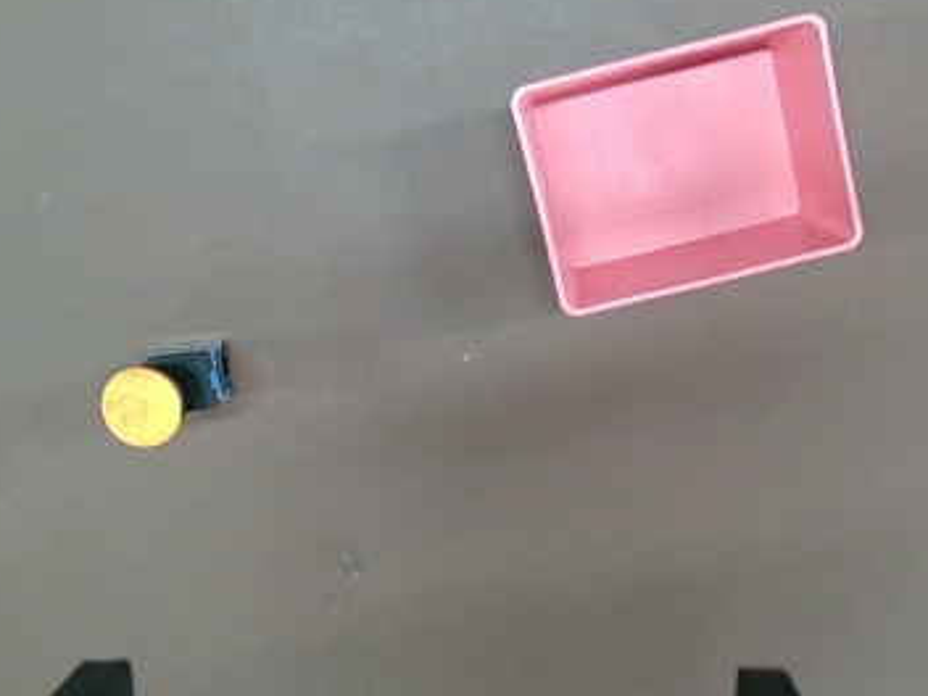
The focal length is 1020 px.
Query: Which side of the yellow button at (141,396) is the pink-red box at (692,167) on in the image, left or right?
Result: right
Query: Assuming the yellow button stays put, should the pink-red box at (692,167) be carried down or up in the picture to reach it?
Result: down
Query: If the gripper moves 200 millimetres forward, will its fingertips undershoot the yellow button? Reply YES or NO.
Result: YES
